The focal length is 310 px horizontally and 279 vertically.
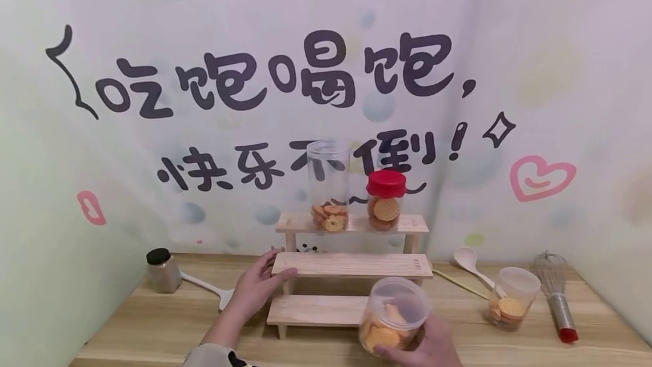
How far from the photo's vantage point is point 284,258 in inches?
23.99

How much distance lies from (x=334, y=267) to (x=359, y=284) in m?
0.114

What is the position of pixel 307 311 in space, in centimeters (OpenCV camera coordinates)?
(-3.3, 25.1, 54.1)

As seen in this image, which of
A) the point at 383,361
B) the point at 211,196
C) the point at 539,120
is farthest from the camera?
the point at 211,196

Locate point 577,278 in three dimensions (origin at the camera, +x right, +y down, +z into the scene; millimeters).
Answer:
(582, 242, 700)

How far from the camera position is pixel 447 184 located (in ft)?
2.168

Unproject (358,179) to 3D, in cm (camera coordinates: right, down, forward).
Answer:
(6.7, -0.8, 63.3)

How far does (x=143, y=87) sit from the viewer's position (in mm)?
561

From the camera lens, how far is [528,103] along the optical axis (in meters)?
0.584

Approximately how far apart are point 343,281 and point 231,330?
0.254 metres

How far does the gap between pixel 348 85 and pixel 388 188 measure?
0.681 feet

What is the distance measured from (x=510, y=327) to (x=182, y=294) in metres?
0.662

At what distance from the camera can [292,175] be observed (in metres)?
0.659

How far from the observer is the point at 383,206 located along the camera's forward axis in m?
0.562

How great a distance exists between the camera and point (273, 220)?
72.5cm

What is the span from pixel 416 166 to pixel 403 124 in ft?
0.343

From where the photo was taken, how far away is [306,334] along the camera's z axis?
1.836ft

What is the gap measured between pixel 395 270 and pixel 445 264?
23.9 cm

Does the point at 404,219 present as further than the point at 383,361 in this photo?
Yes

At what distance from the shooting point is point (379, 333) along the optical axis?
0.459m

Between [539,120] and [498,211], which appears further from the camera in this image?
[498,211]

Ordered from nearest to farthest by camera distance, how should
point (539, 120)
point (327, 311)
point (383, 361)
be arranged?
point (383, 361) < point (327, 311) < point (539, 120)

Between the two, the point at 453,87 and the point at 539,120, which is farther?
the point at 539,120
